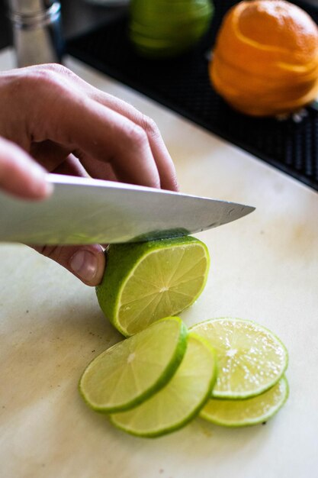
[request] how far away is the cut lime near (151,281) from the camera in this shot
Measure in mm. A rough figure will do.
[reply] 432 mm
[request] Is the spot at pixel (162,359) in excess of 280 mm from the lens?
[reply] yes
[request] What distance separates the spot at pixel (200,369) from the camera, in mm? A rough figure will do.
[reply] 402 mm
[request] Let me know the depth of the spot at pixel (13,382). Measure in mm. A rough figure will do.
[reply] 428 mm
[request] Check whether the distance from the camera to the spot at pixel (8,266) exceeds 300 mm.
[reply] yes
[request] In three-dimensional space, how far apart are the cut lime near (151,281) and the spot at pixel (13,382), in mm? A rough figure will do.
[reply] 77 mm
